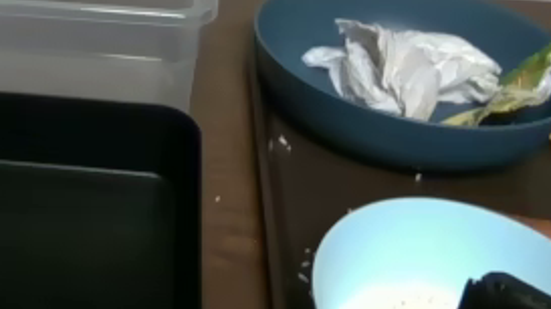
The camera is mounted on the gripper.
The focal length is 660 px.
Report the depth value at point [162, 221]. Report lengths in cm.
That's 33.6 cm.
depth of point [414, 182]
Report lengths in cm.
Its depth is about 39.4 cm.
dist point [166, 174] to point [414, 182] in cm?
Somewhere around 14.0 cm.
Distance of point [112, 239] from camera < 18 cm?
no
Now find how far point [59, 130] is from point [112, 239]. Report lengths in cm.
Around 7.4 cm, point to point.
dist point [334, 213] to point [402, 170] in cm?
Around 6.1 cm, point to point.
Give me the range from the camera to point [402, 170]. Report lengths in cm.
40.2 cm.
